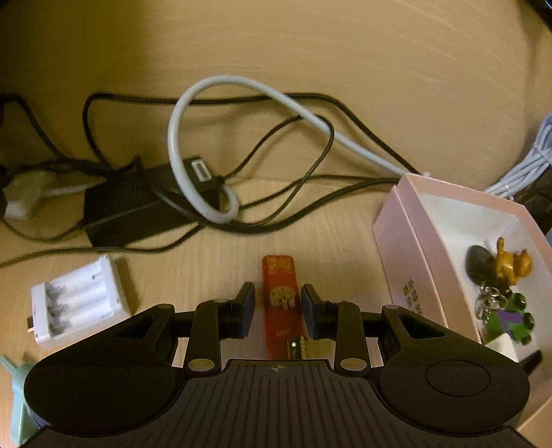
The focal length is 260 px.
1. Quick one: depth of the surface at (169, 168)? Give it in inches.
8.1 inches
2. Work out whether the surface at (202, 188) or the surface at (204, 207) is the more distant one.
The surface at (202, 188)
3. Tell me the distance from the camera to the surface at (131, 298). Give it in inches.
6.2 inches
